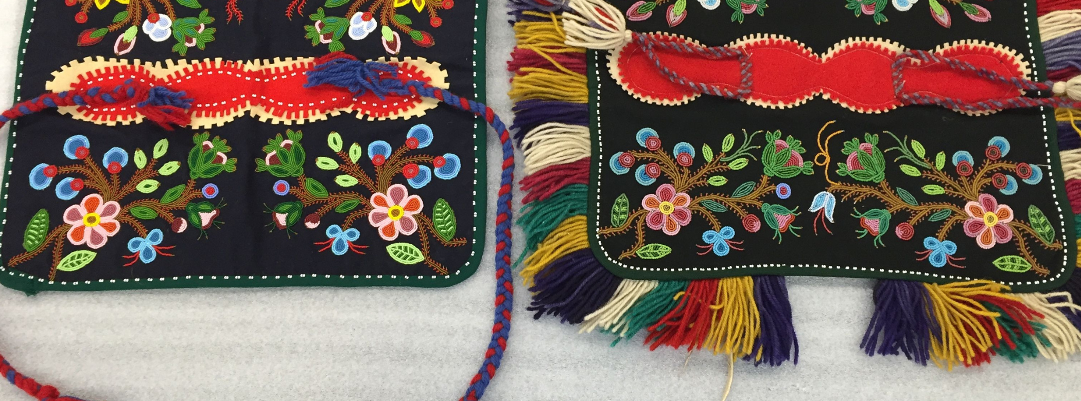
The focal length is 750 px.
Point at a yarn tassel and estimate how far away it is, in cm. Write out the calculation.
Location: (572, 288)
Opposite edges: (525, 308), (614, 275)
Size in the image = √((614 − 525)² + (308 − 275)²) = 95 px
True size ≈ 8.2 cm
Distance = focal length × true size ÷ size in the image = 750 × 8.2 ÷ 95 = 64.7 cm
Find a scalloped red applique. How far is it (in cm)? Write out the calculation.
Location: (816, 71)
Opposite edges: (609, 68), (1027, 71)
Size in the image = √((1027 − 609)² + (71 − 68)²) = 418 px
True size ≈ 38.4 cm
Distance = focal length × true size ÷ size in the image = 750 × 38.4 ÷ 418 = 68.9 cm
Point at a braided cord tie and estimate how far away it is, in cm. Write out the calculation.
Location: (700, 53)
Opposite edges: (631, 39), (751, 82)
Size in the image = √((751 − 631)² + (82 − 39)²) = 127 px
True size ≈ 11.5 cm
Distance = focal length × true size ÷ size in the image = 750 × 11.5 ÷ 127 = 67.9 cm
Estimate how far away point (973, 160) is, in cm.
67.6
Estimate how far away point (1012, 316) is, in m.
0.639
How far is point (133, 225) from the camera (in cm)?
65.8
